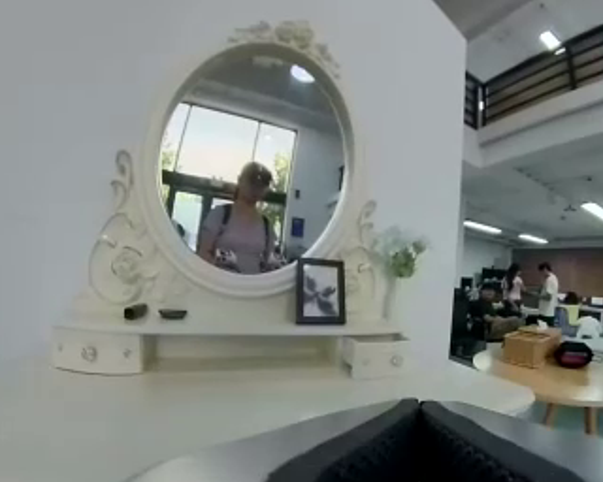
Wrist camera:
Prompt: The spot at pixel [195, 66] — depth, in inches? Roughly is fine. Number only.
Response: 25

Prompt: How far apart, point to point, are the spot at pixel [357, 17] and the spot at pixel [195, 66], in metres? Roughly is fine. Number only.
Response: 0.51

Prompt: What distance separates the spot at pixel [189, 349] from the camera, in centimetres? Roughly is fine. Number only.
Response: 62

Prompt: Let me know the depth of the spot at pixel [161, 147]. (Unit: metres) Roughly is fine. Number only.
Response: 0.64

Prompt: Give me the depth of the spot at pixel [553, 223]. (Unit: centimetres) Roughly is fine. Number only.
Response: 358

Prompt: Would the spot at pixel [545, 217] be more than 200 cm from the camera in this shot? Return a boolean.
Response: True

